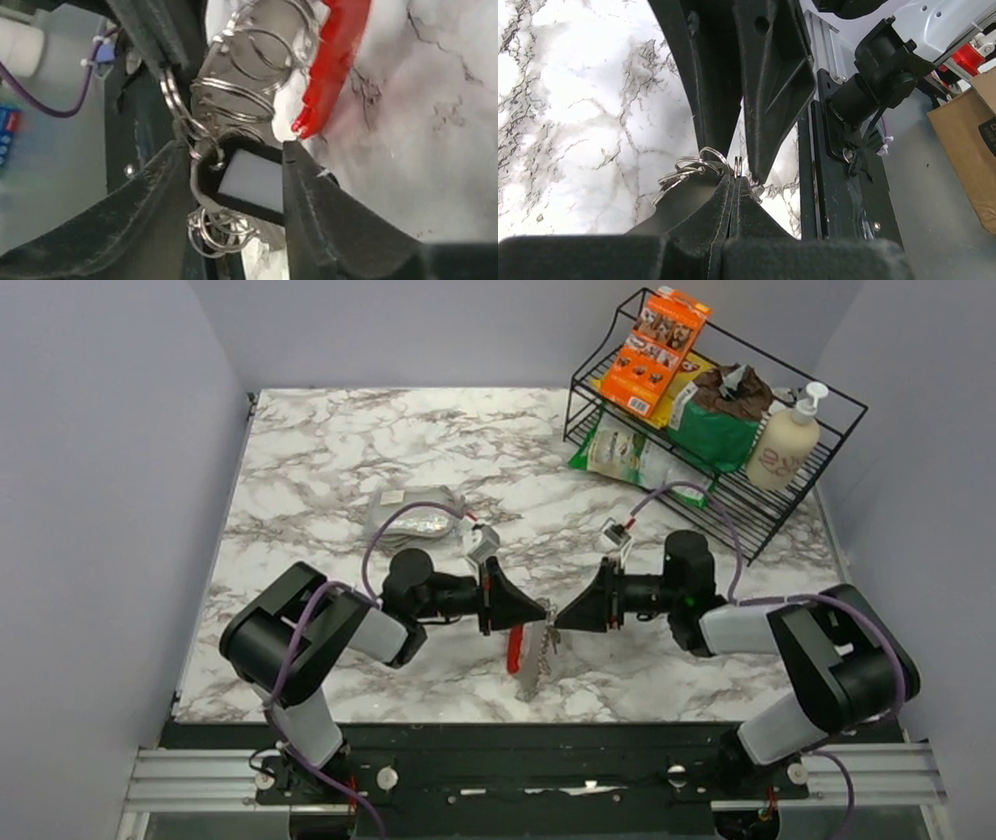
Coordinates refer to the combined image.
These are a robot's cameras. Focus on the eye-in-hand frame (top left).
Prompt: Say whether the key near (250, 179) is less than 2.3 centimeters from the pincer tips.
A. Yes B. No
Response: A.

